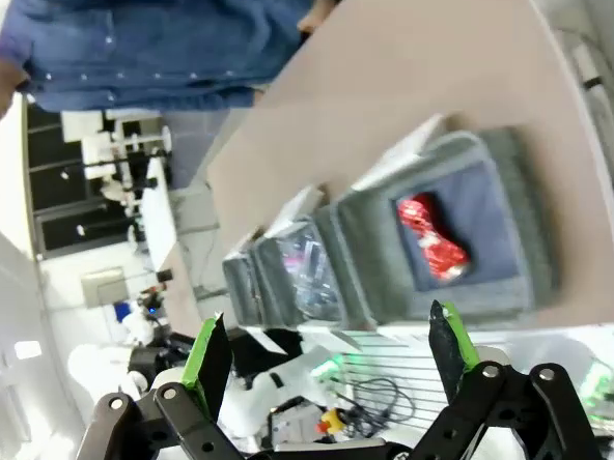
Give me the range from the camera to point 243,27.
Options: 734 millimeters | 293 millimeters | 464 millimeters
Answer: 734 millimeters
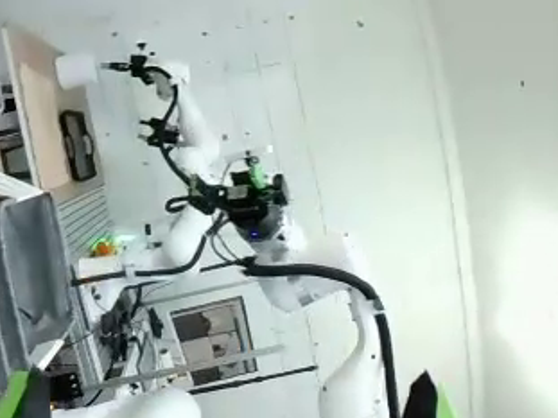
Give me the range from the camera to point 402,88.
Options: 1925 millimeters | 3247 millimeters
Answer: 3247 millimeters
